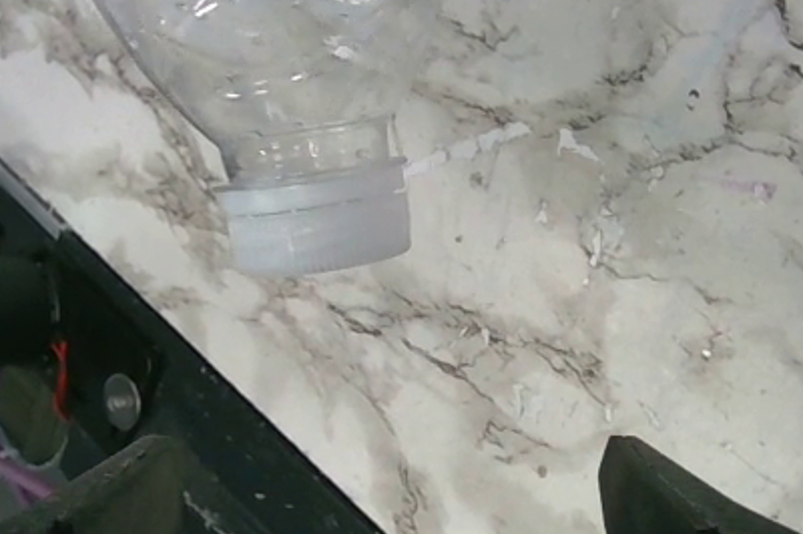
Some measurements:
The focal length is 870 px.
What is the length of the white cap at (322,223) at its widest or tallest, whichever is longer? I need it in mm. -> 30 mm
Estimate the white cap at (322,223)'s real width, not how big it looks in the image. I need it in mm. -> 16 mm
